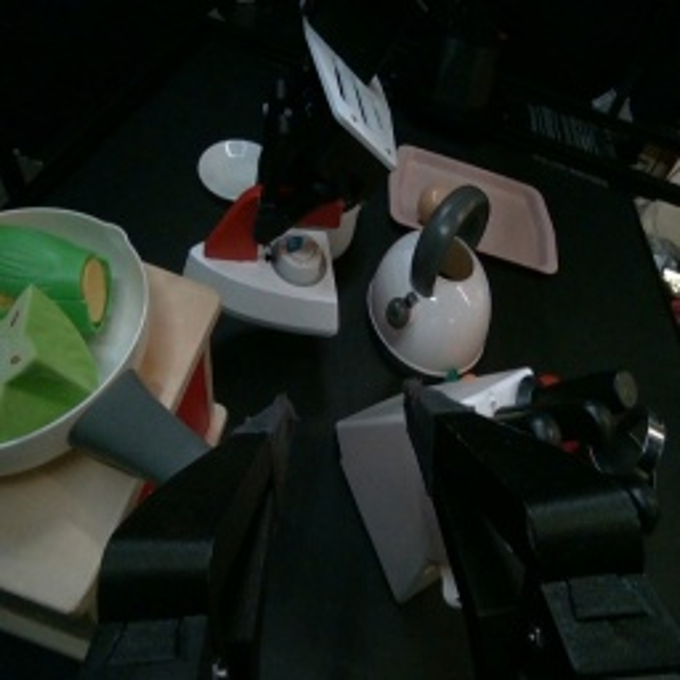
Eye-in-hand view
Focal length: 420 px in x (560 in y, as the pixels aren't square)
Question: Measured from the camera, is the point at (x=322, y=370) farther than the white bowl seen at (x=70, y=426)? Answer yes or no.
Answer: Yes.

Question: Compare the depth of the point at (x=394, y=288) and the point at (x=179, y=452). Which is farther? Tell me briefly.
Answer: The point at (x=394, y=288) lies farther out.

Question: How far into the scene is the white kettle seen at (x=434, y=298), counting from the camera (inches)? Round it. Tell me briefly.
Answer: Close to 15 inches.

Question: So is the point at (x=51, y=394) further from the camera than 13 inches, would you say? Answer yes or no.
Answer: No.

